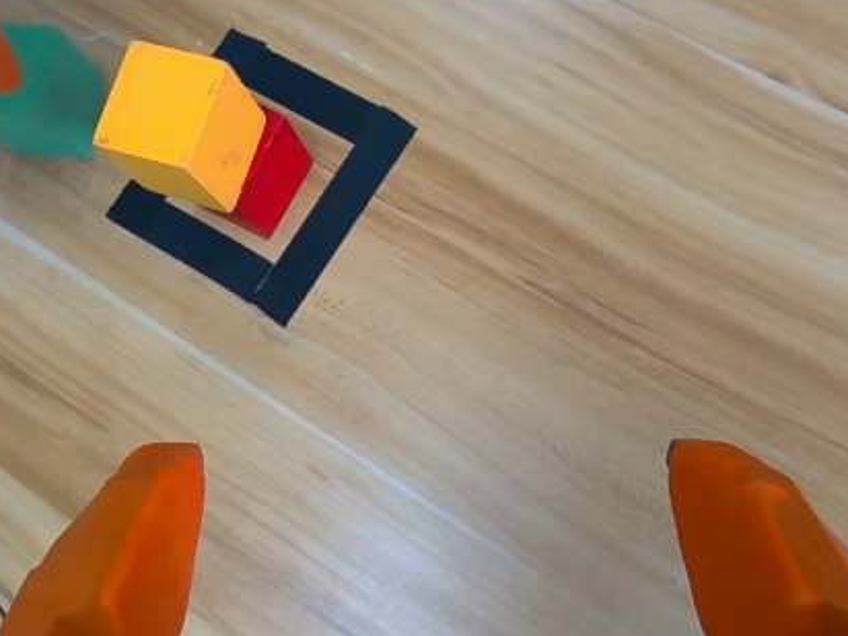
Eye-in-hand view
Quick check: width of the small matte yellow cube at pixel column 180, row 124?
Somewhere near 5.2 centimeters.
